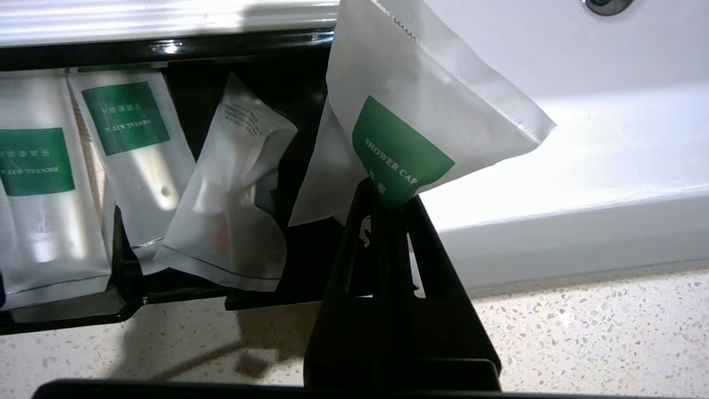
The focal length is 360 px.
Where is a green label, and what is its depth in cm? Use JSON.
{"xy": [35, 165], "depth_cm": 15.6}
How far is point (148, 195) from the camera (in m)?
0.171
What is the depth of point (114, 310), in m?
0.156
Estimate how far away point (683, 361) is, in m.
0.252
